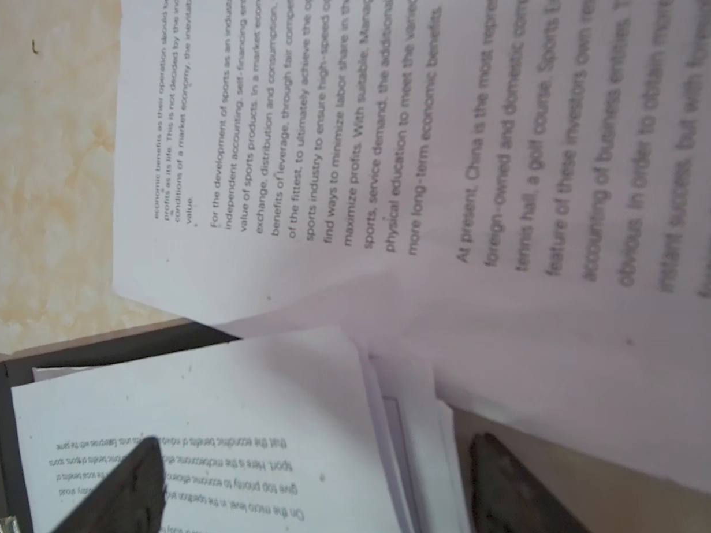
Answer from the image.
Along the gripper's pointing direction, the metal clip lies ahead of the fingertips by 2.7 inches.
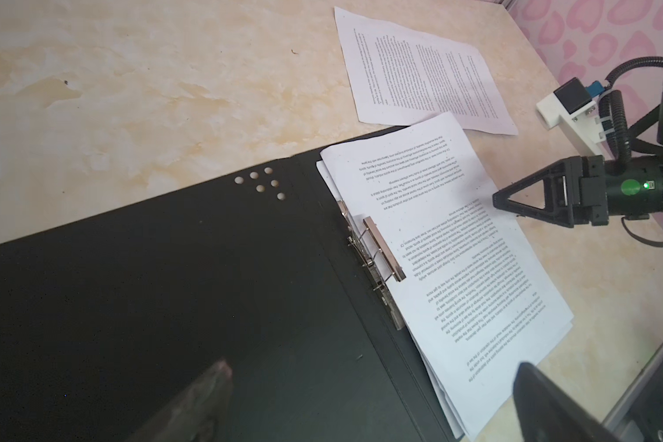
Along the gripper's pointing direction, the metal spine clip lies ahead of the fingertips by 7.9 inches.
